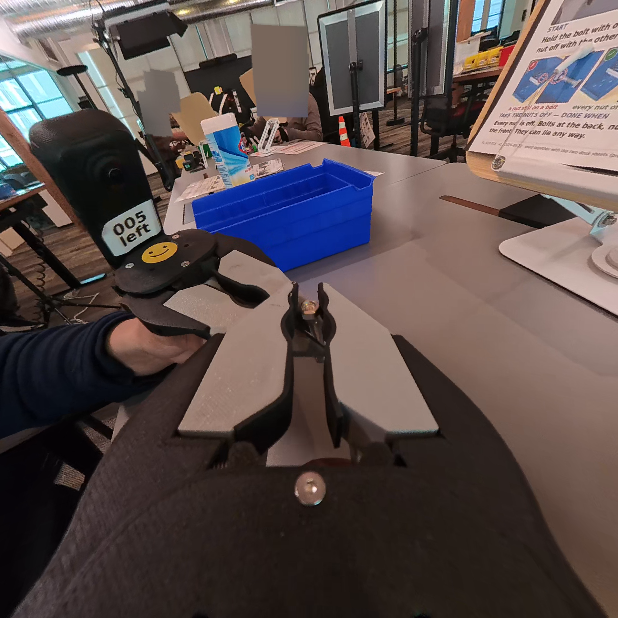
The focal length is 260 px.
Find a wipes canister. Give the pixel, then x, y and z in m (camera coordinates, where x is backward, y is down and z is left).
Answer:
(227,150), at (-0.637, -0.387, 0.199)

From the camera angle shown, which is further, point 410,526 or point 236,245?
point 236,245

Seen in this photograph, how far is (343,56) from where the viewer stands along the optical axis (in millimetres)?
1032

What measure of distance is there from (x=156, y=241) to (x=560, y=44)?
0.39 metres

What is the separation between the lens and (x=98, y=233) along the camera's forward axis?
0.16 m

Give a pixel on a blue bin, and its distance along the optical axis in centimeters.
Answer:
(284,217), 36.0 centimeters

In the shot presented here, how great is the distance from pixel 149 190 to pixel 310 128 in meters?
1.90

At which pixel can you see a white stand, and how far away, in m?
(555, 259), 0.306 m

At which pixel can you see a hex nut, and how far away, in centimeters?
(308,307), 13.5 centimeters

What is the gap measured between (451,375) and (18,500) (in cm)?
43.8

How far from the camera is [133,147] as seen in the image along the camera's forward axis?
0.15 meters

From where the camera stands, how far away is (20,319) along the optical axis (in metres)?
1.88

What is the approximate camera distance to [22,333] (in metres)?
0.29

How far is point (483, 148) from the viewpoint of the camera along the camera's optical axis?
283 mm

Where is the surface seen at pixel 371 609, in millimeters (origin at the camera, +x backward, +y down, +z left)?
(-37, 43, -9)

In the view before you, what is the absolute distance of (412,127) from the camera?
93.5 cm

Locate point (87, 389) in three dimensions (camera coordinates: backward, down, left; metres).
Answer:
(-0.267, 0.083, 0.227)

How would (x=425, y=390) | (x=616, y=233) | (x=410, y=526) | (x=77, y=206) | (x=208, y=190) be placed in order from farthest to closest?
(x=208, y=190) → (x=616, y=233) → (x=77, y=206) → (x=425, y=390) → (x=410, y=526)

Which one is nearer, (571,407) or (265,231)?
(571,407)

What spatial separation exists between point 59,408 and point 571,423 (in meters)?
0.47

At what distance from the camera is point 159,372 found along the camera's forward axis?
29.0 cm
